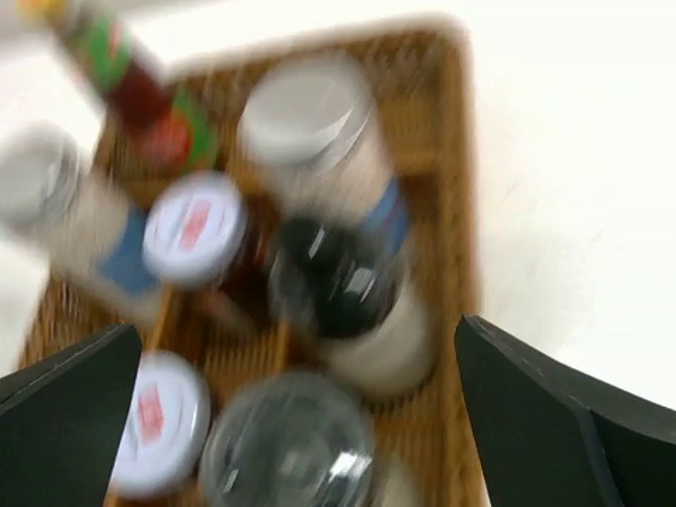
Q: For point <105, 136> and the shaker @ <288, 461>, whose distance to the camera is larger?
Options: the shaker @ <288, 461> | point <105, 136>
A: point <105, 136>
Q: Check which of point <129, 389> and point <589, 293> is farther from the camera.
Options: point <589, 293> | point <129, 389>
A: point <589, 293>
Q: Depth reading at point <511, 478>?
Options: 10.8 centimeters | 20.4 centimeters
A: 10.8 centimeters
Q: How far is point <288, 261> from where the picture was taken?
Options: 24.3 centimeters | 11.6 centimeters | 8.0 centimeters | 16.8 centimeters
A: 24.3 centimeters
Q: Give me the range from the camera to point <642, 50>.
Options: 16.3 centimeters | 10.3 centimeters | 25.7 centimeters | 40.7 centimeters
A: 40.7 centimeters
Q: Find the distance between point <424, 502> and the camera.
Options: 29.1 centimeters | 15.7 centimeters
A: 29.1 centimeters
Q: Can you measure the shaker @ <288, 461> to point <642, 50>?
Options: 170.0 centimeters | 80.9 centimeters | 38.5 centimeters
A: 38.5 centimeters
